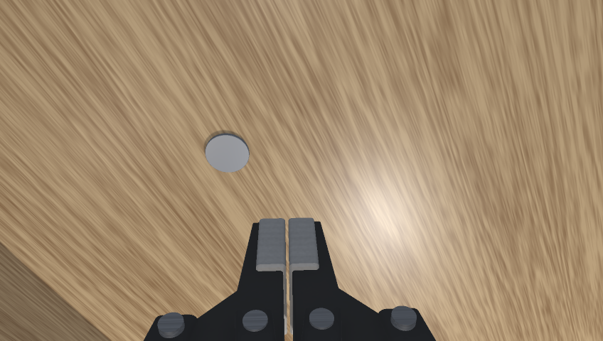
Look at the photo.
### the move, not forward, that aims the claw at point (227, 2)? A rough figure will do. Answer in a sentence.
The gripper is lined up with point (227, 2) once it moves 0.02 meters left and 0.04 meters up.

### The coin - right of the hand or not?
no

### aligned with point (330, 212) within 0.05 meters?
no

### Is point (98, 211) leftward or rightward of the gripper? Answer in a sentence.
Measured against the claw, point (98, 211) lies left.

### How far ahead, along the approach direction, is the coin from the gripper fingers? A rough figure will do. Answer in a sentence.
The approach-axis offset between the TCP and the coin is 0.11 meters.

